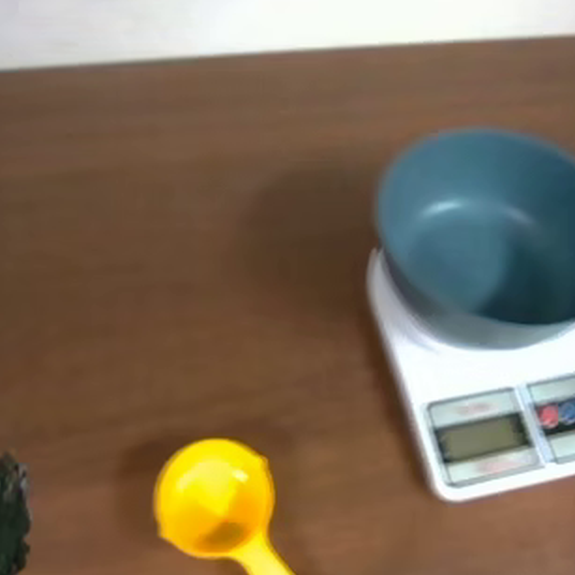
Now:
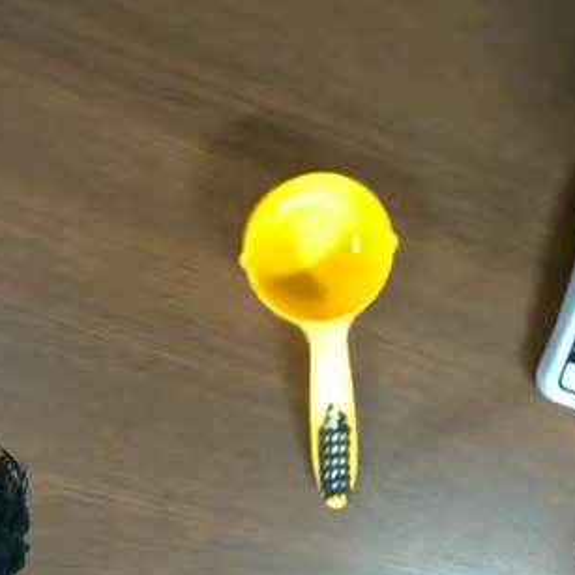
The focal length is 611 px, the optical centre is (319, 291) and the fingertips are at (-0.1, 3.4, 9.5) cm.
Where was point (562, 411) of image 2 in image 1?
[470, 504]
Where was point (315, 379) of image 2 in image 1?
out of view
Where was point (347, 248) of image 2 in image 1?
[239, 486]
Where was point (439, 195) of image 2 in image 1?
[286, 417]
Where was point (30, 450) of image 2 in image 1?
out of view
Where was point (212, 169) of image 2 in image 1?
[124, 493]
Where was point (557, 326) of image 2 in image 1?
[419, 448]
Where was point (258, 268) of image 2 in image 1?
[183, 536]
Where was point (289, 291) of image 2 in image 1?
[216, 540]
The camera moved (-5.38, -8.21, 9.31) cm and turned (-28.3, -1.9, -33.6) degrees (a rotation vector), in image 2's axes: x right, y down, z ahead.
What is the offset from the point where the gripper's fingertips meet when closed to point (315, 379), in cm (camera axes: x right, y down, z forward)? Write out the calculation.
Same point in image 1: out of view, so can't triangulate
Estimated depth ≈ 27.6 cm
Right of the camera = (x - centre x) × depth / focal length = (315 - 319) × 27.6 / 611 = -0.2 cm
Down from the camera = (y - centre y) × depth / focal length = (379 - 291) × 27.6 / 611 = 4.0 cm
From the fingertips = (right, down, depth) - fingertips = (-0.2, 4.0, 27.6) - (-0.1, 3.4, 9.5) = (-0.1, 0.6, 18.1) cm
Between the fingers? no
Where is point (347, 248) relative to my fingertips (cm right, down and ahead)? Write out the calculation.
Same point in image 1: (239, 486)
Lens distortion: small
Corrected for the turn = (239, 486) rotated by (28.3, 1.9, 33.6) degrees = (254, 123)
Disparity in y = 123 - 248 = -125 px
Pixels from centre = 123 - 291 = -168 px
Depth = (focal length × move down - pixels from centre × move ahead) / disparity = (611 × (-8.21) - (-168) × 9.31) / (-125) = (-5016.31 - (-1564.08)) / (-125) = -3452.23 / (-125) = 27.6 cm
Right of the camera = (x - centre x) × depth / focal length = (347 - 319) × 27.6 / 611 = 1.3 cm
Down from the camera = (y - centre y) × depth / focal length = (248 - 291) × 27.6 / 611 = -1.9 cm
From the fingertips = (right, down, depth) - fingertips = (1.3, -1.9, 27.6) - (-0.1, 3.4, 9.5) = (1.4, -5.3, 18.1) cm
Between the fingers? no
